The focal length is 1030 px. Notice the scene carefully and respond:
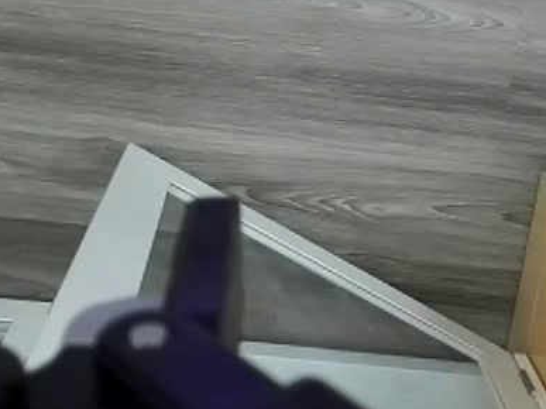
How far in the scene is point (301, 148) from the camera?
5.014 feet

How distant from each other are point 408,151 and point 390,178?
49 mm

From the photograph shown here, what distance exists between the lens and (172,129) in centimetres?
151.7

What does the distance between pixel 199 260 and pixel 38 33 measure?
1399 mm

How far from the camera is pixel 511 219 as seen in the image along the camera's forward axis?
1.566 metres

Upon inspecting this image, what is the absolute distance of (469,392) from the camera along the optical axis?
1.466m

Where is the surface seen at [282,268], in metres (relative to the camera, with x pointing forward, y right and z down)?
(1.509, 0.016, 0.091)

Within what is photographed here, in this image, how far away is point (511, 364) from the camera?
1499 millimetres

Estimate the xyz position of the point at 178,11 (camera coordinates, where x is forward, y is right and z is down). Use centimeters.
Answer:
(146.5, -13.3, -27.5)

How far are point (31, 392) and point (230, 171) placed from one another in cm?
142.5

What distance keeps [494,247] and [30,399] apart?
1.512 meters

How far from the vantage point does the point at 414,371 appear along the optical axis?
4.896 feet

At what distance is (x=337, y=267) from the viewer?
1.515 meters

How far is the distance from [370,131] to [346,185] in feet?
0.294

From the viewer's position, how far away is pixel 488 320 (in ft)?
5.303

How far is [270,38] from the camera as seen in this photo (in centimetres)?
147.8

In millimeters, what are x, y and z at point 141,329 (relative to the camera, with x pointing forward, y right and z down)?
(117, -14, 14)
